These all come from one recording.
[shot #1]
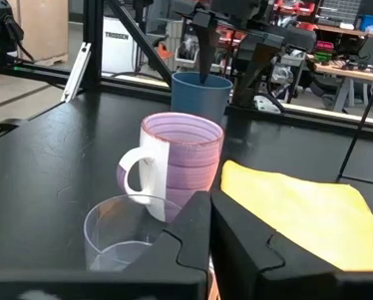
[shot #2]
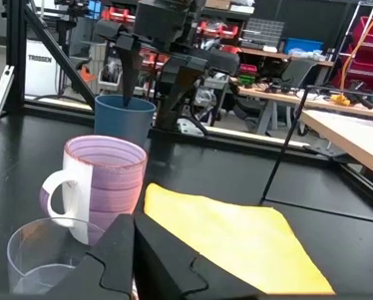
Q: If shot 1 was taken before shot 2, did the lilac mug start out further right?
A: yes
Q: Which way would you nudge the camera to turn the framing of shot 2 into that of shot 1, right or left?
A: left
